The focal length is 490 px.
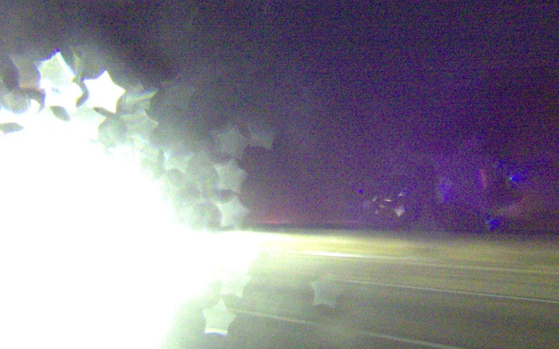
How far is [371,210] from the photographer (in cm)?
5882

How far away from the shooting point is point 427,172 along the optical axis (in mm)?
52339

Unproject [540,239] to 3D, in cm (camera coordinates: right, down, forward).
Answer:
(659, 160, 1266)

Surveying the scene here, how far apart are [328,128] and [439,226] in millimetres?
44272

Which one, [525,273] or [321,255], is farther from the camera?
[321,255]

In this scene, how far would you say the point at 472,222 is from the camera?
16.4m

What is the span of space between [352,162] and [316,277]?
187 ft

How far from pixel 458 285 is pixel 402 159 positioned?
1880 inches

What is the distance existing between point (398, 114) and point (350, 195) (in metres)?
11.1

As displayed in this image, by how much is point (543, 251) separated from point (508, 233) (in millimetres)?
3311

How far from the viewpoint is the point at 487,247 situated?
1339 cm

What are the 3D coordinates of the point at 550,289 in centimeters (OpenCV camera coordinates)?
(502, 207, 924)

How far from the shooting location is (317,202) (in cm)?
5515

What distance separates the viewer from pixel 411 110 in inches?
2168

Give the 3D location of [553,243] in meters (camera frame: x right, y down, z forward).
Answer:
(6.81, 1.68, 12.48)

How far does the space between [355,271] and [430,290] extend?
8.95 feet

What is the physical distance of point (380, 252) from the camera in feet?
49.9

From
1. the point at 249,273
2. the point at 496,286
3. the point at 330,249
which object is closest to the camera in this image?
the point at 496,286

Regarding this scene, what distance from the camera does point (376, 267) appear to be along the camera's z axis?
12766 mm

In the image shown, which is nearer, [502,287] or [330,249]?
[502,287]

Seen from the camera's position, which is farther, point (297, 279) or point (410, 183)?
point (410, 183)

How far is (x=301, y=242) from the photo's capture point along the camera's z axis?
1722 cm

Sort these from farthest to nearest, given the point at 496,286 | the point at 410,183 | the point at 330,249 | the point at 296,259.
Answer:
the point at 410,183 > the point at 330,249 > the point at 296,259 > the point at 496,286
